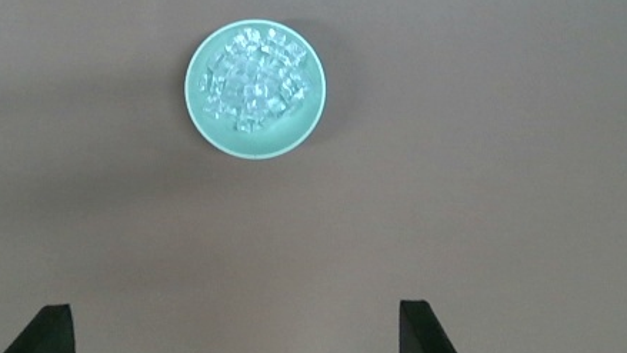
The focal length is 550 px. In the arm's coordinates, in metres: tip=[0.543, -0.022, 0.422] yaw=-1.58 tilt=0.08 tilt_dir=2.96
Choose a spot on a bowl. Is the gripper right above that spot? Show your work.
Bowl: pixel (257, 89)
Going straight down, the gripper lands at: (263, 94)
Gap right in the image ≈ -0.005 m
Gap up in the image ≈ 0.005 m
Image right, in the arm's axes = (cos(yaw), sin(yaw)) = (cos(-1.58), sin(-1.58)) = (-0.009, -1.000)
Image up, in the arm's axes = (-sin(yaw), cos(yaw)) = (1.000, -0.009)
Move = gap right · image right + gap up · image up = -0.005 · (-0.009, -1.000) + 0.005 · (1.000, -0.009) = (0.005, 0.005) m
Goal = tip + move = (0.543, -0.022) + (0.005, 0.005) = (0.548, -0.017) m
Distance to move = √(0.005² + 0.005²) = 0.007 m
Lined up (within 0.02 m)? 0.007 < 0.02, so yes
